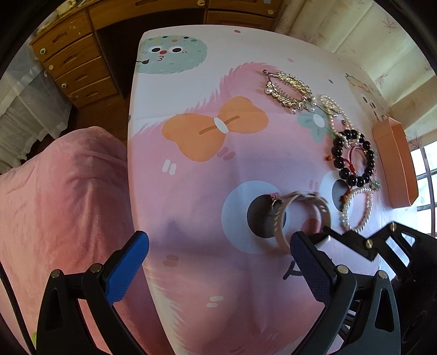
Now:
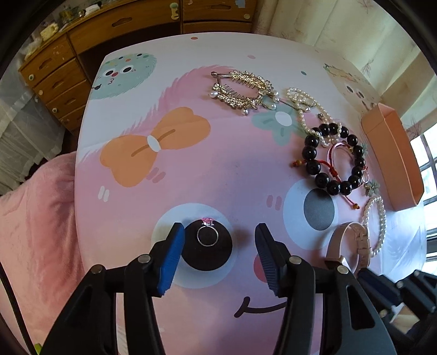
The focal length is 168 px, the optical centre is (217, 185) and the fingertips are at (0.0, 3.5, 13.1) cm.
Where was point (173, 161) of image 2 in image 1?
[241, 143]
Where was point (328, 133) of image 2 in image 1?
[350, 138]
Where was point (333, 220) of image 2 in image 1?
[349, 205]
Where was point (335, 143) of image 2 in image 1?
[354, 146]
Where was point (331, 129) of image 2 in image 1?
[352, 134]
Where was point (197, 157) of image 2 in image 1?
[260, 142]
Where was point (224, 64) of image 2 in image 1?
[269, 63]
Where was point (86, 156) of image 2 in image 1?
[144, 128]
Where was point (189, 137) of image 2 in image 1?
[252, 125]
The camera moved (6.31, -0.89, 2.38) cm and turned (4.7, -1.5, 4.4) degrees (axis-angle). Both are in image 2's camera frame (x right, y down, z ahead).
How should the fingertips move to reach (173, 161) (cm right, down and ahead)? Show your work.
In image 1: (241, 143)
Lens distortion: small
With the camera's turn undone = (241, 143) rotated by (-4.7, 1.5, -4.4) degrees = (242, 155)
Shift in x = 242 - 173 = 69 px
Pixels from centre = 242 - 217 = 25 px
Depth = (focal length * move right - pixels from centre * move ahead) / shift = (168 * 6.31 - 25 * 2.38) / 69 = (1060.08 - 59.5) / 69 = 1000.58 / 69 = 14.5 cm
Right of the camera = (x - centre x) * depth / focal length = (173 - 217) * 14.5 / 168 = -3.8 cm
Down from the camera = (y - centre y) * depth / focal length = (161 - 185) * 14.5 / 168 = -2.1 cm
Offset = (right, down, depth) - fingertips = (-3.8, -2.1, 14.5) - (0.0, 3.5, 13.1) = (-3.8, -5.6, 1.4) cm
Would closing now pinch that exact spot? no
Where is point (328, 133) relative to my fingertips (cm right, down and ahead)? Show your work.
In image 1: (350, 138)
Lens distortion: too large to triangulate
Depth ≈ 15.8 cm
Right of the camera ≈ 13.0 cm
Down from the camera ≈ -6.0 cm
Offset = (right, down, depth) - fingertips = (13.0, -6.0, 15.8) - (0.0, 3.5, 13.1) = (13.0, -9.5, 2.7) cm
Would closing now pinch that exact spot? no
